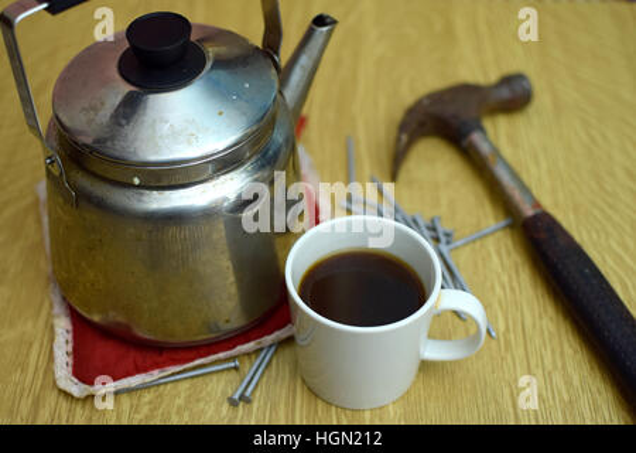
What distance separates the red fabric mat from the camera? Report lengths in millimetres. -> 653 mm
Which lies at a shorter distance from the camera: the long nail at <181, 377> or the hammer head? -> the long nail
The point at <58, 183> is how far from the camera? Report lengths in millimetres. -> 604 mm
Which would the camera see as farther away: the kettle lid or the point at <332, 94>? -> the point at <332, 94>
Distance from the kettle lid at <166, 95> to the long nail at <181, 377>? Report lengths in millimetres. -> 175 mm
